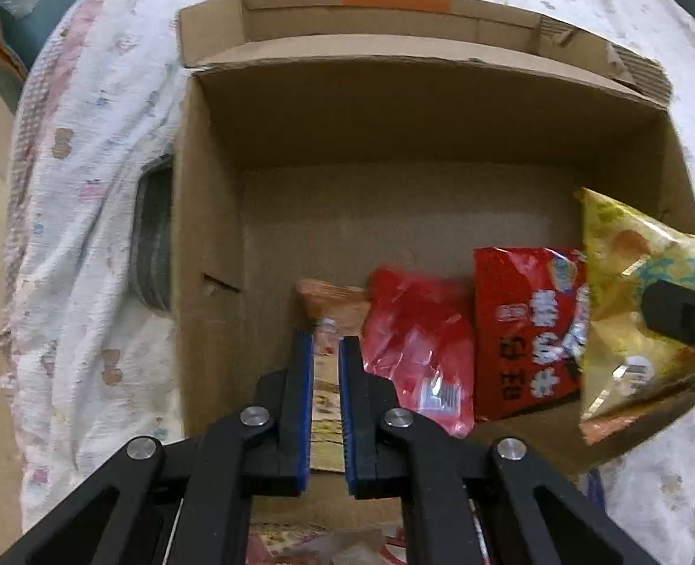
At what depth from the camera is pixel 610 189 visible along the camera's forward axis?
0.733 feet

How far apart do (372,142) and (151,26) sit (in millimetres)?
294

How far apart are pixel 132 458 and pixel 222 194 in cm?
14.1

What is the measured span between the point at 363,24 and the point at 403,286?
0.226m

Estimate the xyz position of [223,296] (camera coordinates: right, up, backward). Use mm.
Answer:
(-61, -7, -173)

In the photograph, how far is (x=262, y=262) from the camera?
0.220 metres

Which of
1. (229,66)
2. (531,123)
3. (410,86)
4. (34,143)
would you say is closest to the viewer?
(229,66)

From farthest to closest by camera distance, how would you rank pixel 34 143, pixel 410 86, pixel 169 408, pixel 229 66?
pixel 34 143
pixel 169 408
pixel 410 86
pixel 229 66

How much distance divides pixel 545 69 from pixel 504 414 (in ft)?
0.643

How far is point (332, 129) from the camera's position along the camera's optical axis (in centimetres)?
18.4

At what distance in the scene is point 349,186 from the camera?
0.753 feet

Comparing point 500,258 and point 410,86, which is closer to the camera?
point 410,86

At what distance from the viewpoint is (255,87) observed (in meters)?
0.139

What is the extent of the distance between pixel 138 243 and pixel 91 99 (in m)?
0.166

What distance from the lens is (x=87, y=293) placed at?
222mm

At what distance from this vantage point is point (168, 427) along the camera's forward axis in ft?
0.660

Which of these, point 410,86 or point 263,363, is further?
point 263,363

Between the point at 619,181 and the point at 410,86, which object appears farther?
the point at 619,181

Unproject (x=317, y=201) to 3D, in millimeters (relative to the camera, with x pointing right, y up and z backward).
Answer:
(-19, 51, -227)

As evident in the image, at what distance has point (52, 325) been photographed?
0.213 metres

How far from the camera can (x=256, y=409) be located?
0.271ft

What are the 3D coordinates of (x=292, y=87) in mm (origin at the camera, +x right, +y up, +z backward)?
(-23, 85, -143)

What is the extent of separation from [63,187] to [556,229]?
0.385 metres
